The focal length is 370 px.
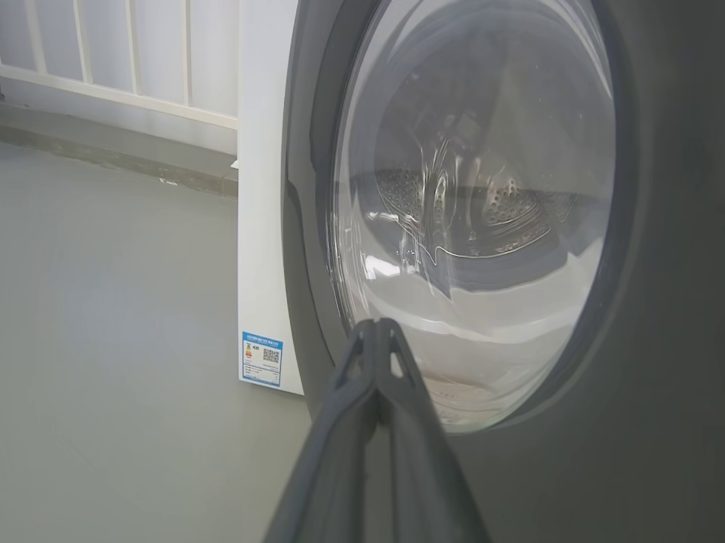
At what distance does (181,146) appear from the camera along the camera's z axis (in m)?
1.344

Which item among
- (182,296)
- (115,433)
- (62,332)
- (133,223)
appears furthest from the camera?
(133,223)

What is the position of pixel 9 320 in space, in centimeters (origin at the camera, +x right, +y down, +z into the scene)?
(-61.6, 8.5, 67.0)

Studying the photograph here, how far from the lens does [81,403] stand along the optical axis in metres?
0.569

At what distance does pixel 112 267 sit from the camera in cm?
84.1

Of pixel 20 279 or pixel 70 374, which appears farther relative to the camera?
pixel 20 279

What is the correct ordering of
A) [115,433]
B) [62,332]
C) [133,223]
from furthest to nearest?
[133,223] > [62,332] > [115,433]

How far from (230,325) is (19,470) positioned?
0.358m

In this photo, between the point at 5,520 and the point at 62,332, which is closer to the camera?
the point at 5,520

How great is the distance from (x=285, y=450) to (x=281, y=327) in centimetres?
18.2

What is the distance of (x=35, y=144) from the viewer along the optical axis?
4.059ft

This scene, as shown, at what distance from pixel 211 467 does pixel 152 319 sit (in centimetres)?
33.7

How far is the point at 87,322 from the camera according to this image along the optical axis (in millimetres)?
701

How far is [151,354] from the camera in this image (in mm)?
669

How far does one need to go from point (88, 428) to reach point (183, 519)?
19.9 cm

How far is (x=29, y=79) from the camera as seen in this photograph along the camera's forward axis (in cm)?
120.6

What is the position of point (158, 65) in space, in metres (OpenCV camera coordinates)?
(-0.622, -0.631, 1.147)

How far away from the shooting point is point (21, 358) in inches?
24.04

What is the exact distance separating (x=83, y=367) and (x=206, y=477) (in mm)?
290

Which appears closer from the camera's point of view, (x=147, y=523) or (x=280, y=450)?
(x=147, y=523)

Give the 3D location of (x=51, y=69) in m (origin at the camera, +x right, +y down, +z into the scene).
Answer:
(-0.978, -0.637, 1.178)

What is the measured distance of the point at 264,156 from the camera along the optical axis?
438 mm

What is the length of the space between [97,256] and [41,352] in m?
0.294
